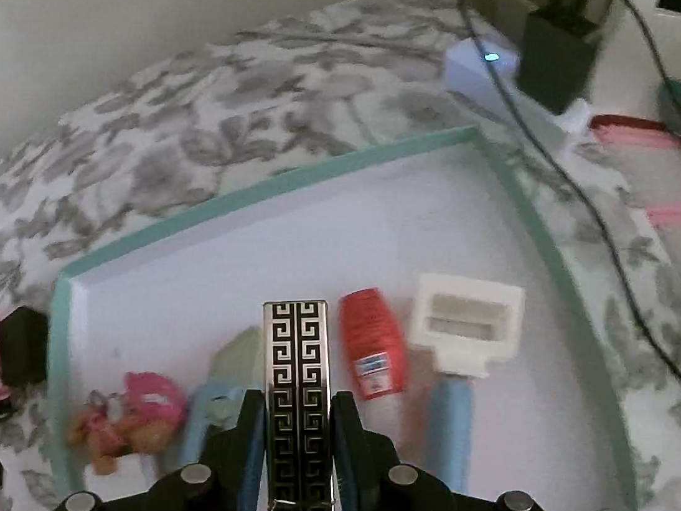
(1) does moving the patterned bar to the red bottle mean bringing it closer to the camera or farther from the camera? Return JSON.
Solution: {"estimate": "farther"}
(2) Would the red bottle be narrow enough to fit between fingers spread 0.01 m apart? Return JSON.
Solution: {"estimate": false}
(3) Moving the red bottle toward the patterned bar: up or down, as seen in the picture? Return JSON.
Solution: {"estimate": "down"}
